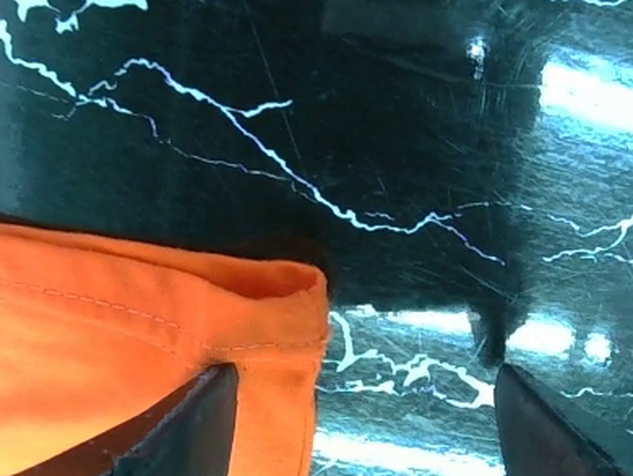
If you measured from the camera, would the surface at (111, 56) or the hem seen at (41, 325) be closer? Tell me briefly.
The surface at (111, 56).
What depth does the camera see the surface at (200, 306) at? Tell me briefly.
Roughly 145 mm from the viewpoint.
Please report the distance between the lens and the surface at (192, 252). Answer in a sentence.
The surface at (192, 252) sits about 146 mm away.
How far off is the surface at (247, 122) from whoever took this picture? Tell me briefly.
133 mm or so.
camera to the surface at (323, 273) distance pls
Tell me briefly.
Somewhere near 144 mm.
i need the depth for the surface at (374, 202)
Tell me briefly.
137 mm or so.
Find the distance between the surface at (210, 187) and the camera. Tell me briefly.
140 mm.
